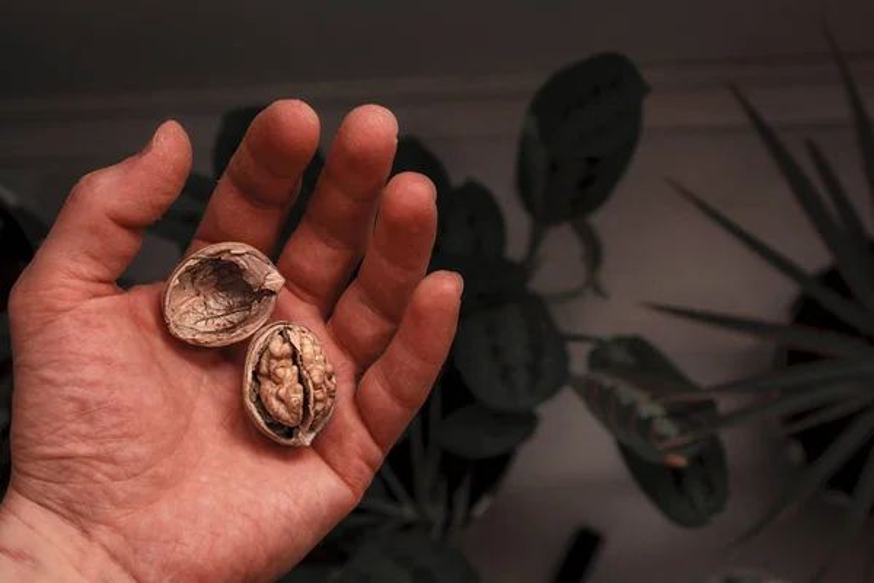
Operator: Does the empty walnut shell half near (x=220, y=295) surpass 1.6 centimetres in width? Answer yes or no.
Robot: yes
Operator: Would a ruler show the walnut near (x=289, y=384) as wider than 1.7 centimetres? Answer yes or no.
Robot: yes
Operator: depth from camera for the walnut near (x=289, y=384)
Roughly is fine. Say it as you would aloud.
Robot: forty-two centimetres
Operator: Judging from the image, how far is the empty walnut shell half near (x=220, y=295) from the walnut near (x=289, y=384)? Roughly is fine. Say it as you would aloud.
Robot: five centimetres
